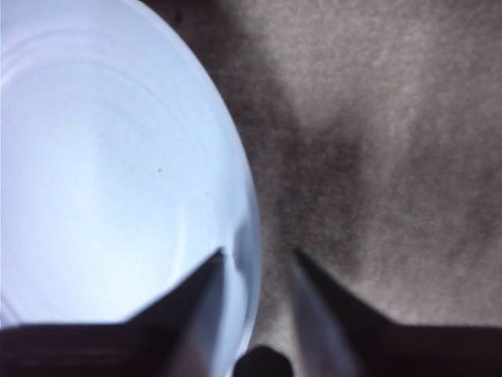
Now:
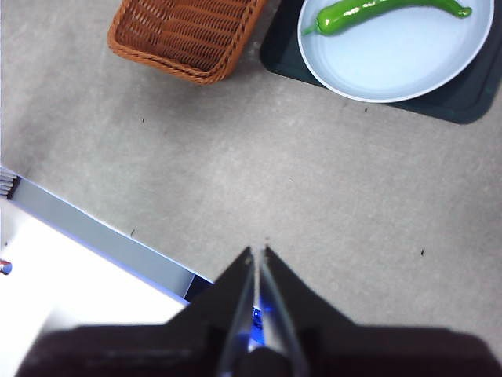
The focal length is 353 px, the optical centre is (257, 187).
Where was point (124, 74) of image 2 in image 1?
out of view
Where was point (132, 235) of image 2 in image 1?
out of view
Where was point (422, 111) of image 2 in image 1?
out of view
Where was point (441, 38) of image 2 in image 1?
out of view
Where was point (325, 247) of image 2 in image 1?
out of view
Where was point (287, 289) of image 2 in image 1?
on the gripper
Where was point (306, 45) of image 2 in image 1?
out of view
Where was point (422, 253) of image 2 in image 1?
out of view
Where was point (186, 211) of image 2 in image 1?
out of view
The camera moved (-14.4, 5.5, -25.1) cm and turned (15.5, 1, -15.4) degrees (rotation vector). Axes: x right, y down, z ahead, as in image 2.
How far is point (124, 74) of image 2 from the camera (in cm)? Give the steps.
Same point in image 1: out of view, so can't triangulate
Estimated depth ≈ 52.5 cm
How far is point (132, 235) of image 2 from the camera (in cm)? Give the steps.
Same point in image 1: out of view, so can't triangulate
Estimated depth ≈ 46.4 cm
